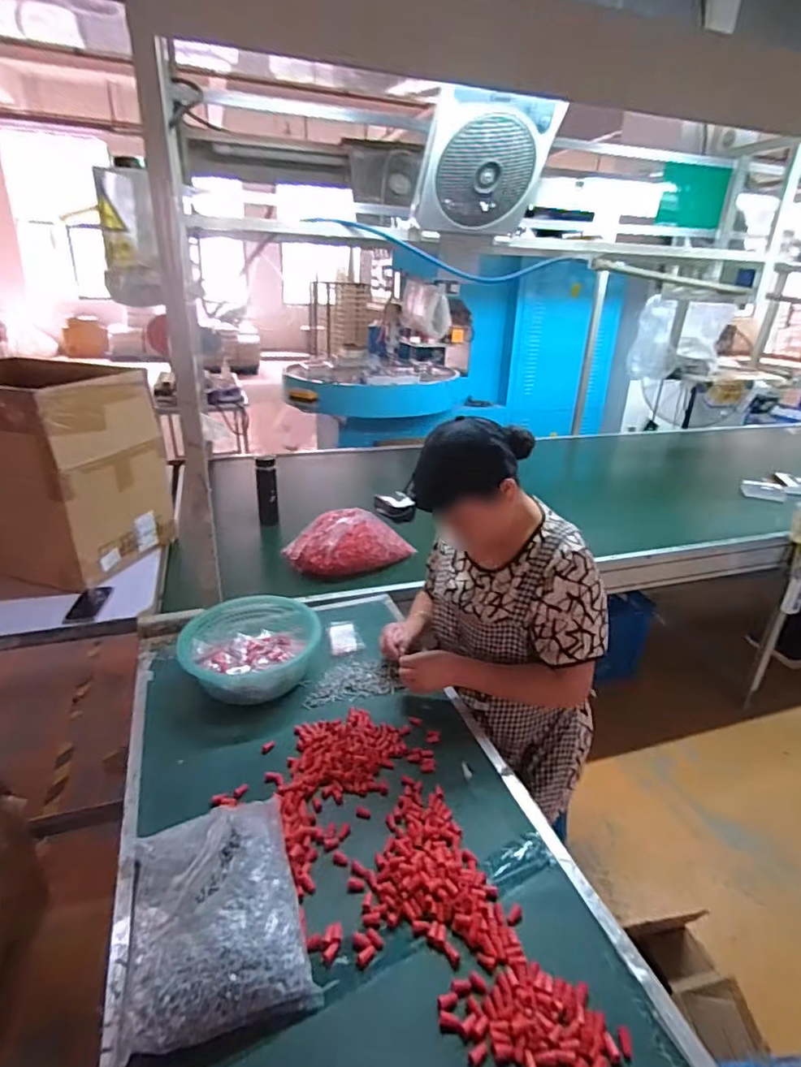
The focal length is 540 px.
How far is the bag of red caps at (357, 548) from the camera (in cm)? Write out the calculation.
Endpoints: (285, 560), (396, 532)
Real size ≈ 32.9 cm
Size in pixels = √((396 - 285)² + (560 - 532)²) = 114 px
Distance from the camera = focal length · real size / size in pixels = 540 · 32.9 / 114 = 155.8 cm
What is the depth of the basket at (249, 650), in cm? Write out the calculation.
Endpoints: (175, 643), (320, 643)
Real size ≈ 30.8 cm
Size in pixels = 320 - 175 = 145 px
Distance from the camera = focal length · real size / size in pixels = 540 · 30.8 / 145 = 114.7 cm
